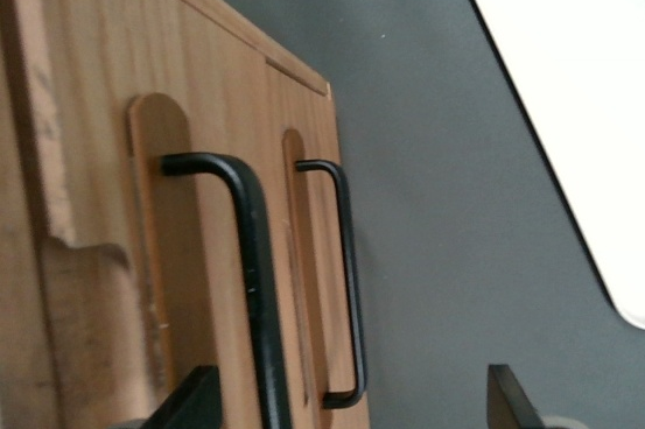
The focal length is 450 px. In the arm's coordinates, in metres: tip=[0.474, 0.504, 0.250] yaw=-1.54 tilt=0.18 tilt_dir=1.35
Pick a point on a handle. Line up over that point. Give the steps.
Handle: pixel (343, 399)
Going straight down, the gripper lands at: (418, 251)
Error right in the picture: about -0.039 m
Error up in the picture: about -0.079 m
Picture right, in the arm's axes = (cos(yaw), sin(yaw)) = (cos(-1.54), sin(-1.54)) = (0.031, -1.000)
Picture up, in the arm's axes = (-sin(yaw), cos(yaw)) = (1.000, 0.031)
Move = error right * picture right + error up * picture up = -0.039 * (0.031, -1.000) + (-0.079) * (1.000, 0.031) = (-0.080, 0.037) m
Target = tip + move = (0.474, 0.504) + (-0.080, 0.037) = (0.394, 0.541) m
Distance to move = sqrt((-0.080)^2 + 0.037^2) = 0.088 m
Lined up before the move (within 0.02 m)? 0.088 >= 0.02, so no
